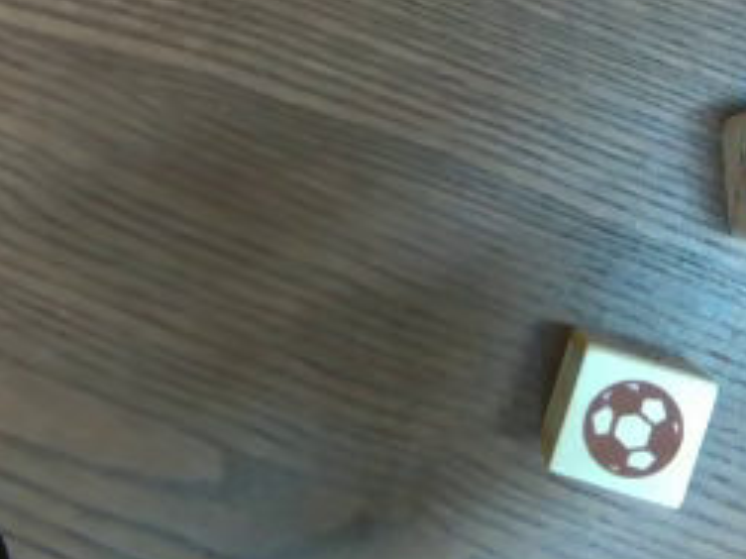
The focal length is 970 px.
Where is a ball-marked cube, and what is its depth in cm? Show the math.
Location: (628, 417)
Edges: (554, 398), (703, 440)
Span in the image = √((703 - 554)² + (440 - 398)²) = 155 px
Physical span ≈ 3.3 cm
Distance = focal length · physical span / span in the image = 970 · 3.3 / 155 = 20.7 cm
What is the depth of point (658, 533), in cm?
24.2
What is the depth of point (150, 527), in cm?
24.3
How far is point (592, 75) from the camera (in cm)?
24.0
